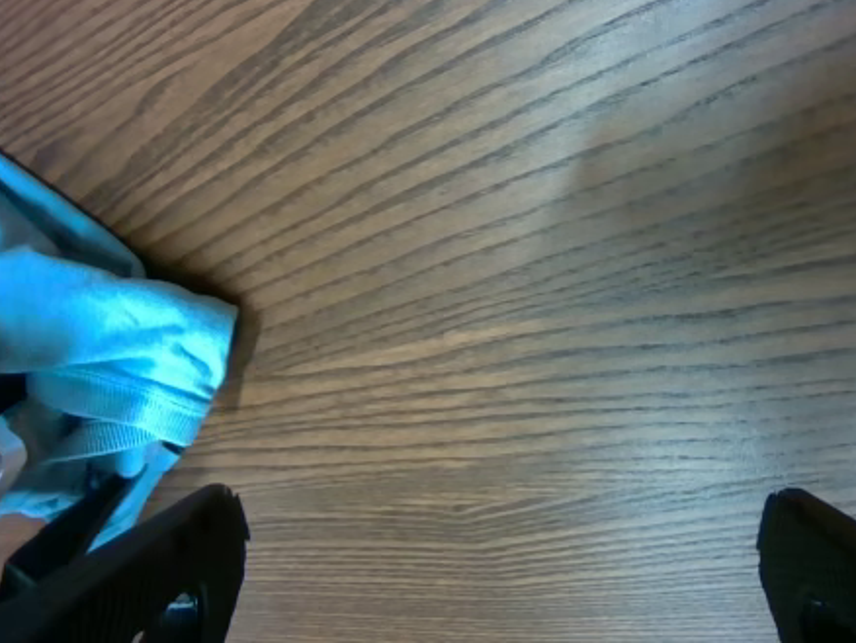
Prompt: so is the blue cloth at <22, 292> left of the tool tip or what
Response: yes

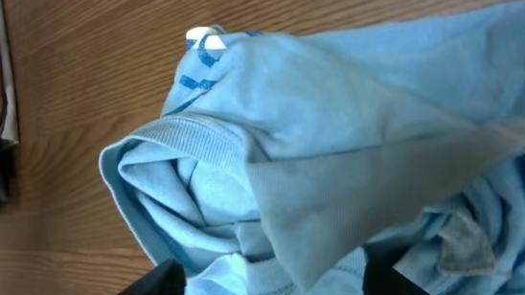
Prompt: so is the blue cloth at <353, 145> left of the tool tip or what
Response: no

